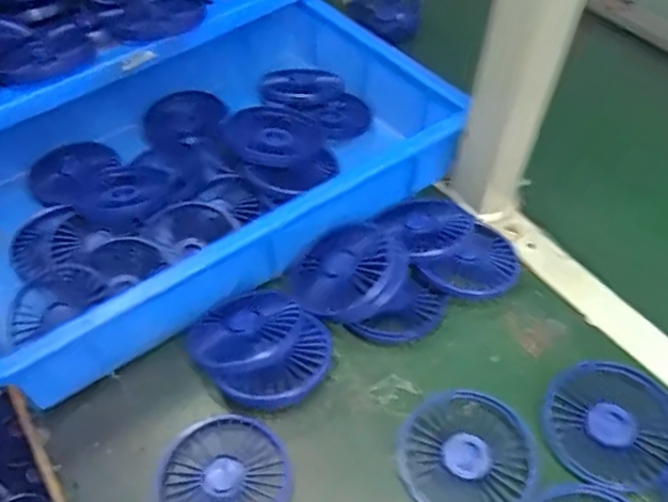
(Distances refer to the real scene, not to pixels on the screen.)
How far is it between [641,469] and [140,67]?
1.746 ft

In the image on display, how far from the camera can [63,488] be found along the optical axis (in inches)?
16.59

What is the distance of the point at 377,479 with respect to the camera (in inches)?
16.47

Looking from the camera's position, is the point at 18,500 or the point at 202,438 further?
the point at 18,500

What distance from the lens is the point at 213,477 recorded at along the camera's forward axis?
41.3 cm

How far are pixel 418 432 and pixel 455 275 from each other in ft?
0.426

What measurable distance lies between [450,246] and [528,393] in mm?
128

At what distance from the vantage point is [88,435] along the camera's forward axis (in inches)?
17.51

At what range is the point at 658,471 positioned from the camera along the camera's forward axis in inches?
16.18

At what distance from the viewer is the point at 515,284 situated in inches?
20.40

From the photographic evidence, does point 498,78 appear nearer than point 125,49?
Yes

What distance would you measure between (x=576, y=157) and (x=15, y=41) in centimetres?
69.7

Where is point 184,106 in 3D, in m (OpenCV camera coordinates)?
(-0.160, -0.153, 0.671)

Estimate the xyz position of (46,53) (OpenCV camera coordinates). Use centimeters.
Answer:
(-27.8, -19.0, 60.7)

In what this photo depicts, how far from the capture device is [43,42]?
601 mm

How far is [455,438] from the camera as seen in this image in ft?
1.402

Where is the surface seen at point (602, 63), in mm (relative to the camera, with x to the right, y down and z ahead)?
(337, -235, 812)

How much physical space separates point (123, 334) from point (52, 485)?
11.2cm

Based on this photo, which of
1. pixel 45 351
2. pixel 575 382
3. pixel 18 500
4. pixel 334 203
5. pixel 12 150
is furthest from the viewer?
pixel 18 500

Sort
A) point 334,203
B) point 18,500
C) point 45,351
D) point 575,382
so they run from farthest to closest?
point 18,500, point 334,203, point 575,382, point 45,351

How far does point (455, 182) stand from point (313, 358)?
8.89 inches

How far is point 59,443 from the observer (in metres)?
0.439
